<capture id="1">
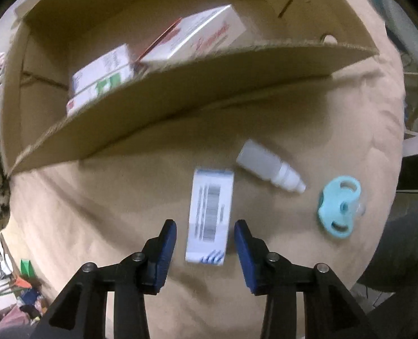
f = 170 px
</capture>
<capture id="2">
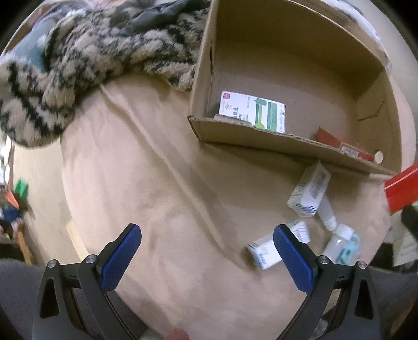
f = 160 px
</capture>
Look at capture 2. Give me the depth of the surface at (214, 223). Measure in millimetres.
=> Approximately 150 mm.
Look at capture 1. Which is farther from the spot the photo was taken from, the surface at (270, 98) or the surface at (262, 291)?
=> The surface at (270, 98).
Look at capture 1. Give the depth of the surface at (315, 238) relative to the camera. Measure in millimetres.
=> Approximately 118 mm.
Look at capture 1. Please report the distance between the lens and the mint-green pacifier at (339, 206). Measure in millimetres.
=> Approximately 111 mm.
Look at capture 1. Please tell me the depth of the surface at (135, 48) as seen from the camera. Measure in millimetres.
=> Approximately 134 mm.
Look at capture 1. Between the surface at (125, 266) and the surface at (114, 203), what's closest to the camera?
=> The surface at (125, 266).
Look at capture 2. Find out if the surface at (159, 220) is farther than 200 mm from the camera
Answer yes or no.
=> No.
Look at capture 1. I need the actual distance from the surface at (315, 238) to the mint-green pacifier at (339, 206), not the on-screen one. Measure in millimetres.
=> Approximately 34 mm.
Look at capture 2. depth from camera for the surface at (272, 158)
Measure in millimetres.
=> Approximately 165 mm.
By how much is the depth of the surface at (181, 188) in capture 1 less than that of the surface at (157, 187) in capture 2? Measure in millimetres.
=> 26 mm.
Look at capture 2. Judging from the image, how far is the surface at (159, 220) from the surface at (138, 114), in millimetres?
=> Approximately 123 mm.
